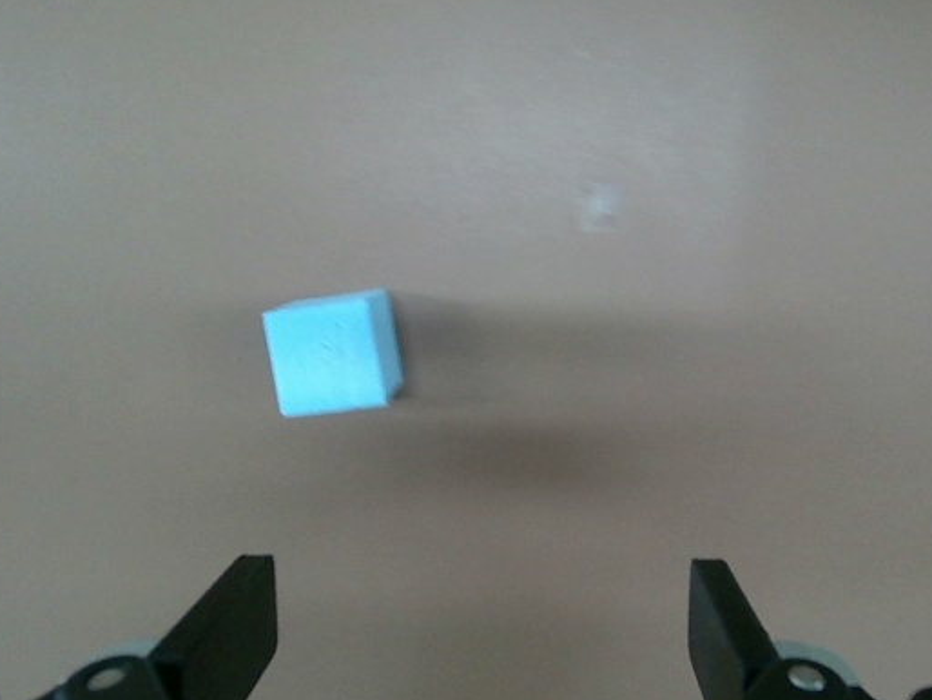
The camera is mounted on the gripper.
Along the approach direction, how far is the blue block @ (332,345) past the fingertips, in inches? About 9.2 inches.
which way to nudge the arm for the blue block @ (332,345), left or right Left.
